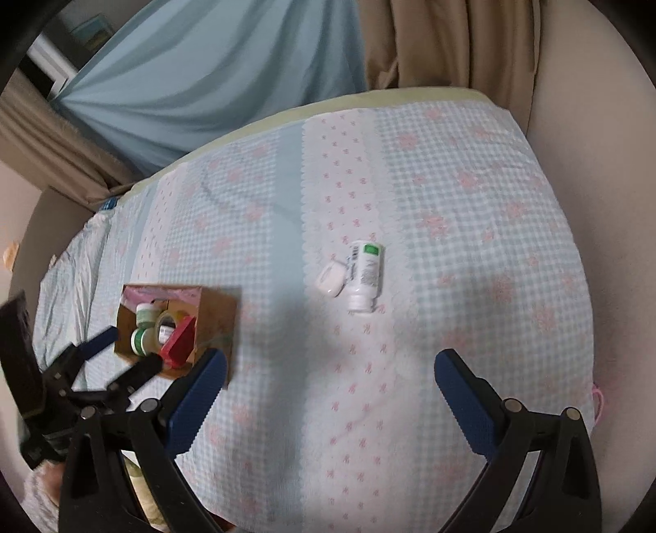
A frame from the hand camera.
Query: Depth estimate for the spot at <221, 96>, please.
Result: 0.692 meters.
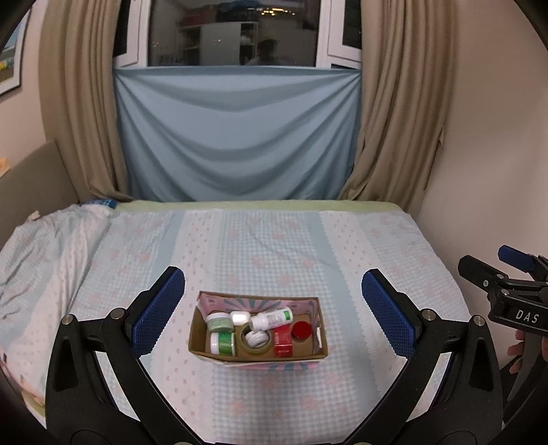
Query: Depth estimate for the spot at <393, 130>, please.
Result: 0.783 meters.
